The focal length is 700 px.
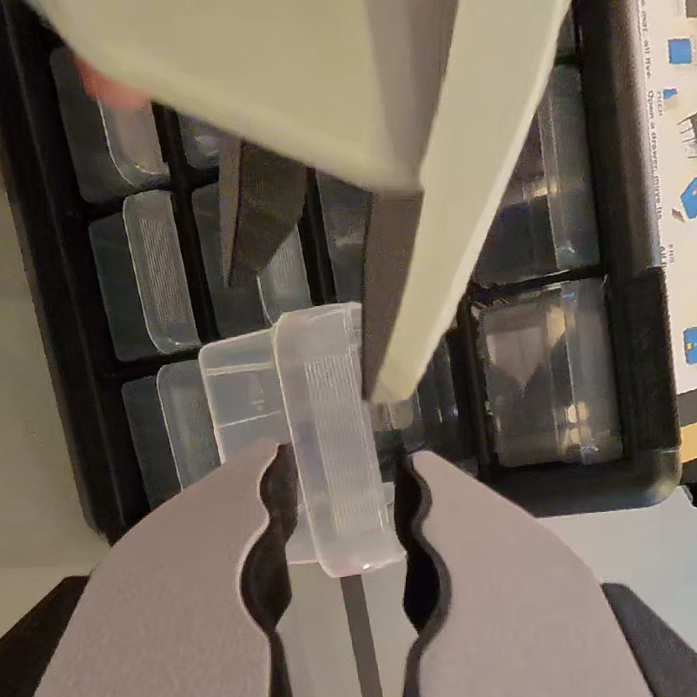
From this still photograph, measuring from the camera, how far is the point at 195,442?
10.18 inches

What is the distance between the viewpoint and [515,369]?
231 mm

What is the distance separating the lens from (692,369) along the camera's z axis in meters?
0.469

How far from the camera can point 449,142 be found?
0.094m

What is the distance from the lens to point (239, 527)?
0.323 ft

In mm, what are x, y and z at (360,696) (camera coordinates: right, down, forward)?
(9, 272, 493)

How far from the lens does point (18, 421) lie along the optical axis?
25.1 centimetres

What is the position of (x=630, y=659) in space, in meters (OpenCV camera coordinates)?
(0.033, 0.037, 0.075)

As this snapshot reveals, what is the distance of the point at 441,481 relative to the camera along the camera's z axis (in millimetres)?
112

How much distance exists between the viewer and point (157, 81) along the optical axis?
8.5 cm

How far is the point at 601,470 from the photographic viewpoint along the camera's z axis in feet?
0.700
